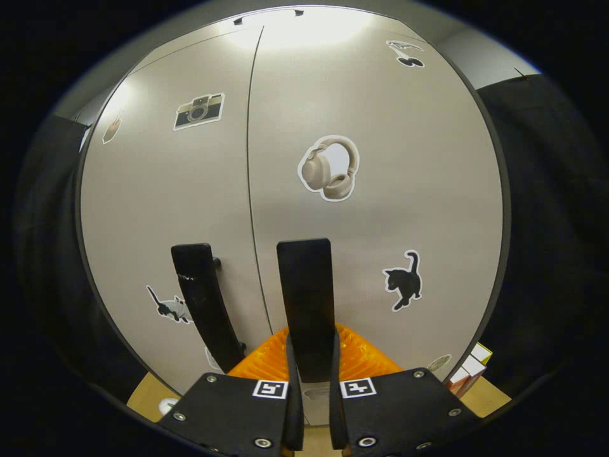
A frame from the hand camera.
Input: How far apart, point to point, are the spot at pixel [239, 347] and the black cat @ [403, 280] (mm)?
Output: 154
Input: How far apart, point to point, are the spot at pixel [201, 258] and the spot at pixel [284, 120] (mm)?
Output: 133
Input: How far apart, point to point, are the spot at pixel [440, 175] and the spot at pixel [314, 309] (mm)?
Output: 167
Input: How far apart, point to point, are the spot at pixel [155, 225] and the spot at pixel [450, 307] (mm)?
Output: 312
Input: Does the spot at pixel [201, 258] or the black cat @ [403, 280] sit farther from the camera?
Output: black cat @ [403, 280]
